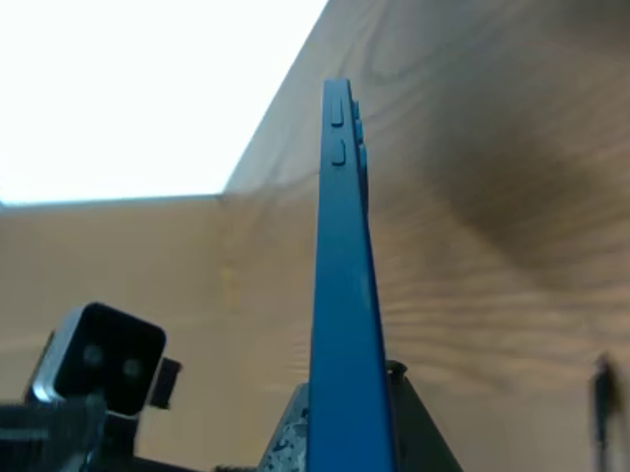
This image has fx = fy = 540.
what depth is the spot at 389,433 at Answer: 65 mm
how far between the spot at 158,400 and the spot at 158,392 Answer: 4 mm
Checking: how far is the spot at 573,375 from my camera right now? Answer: 254 mm
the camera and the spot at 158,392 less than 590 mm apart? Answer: yep
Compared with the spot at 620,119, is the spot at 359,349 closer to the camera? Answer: yep
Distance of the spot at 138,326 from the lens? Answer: 244 mm
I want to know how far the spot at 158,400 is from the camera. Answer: 242 mm
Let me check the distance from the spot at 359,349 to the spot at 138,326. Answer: 190 mm
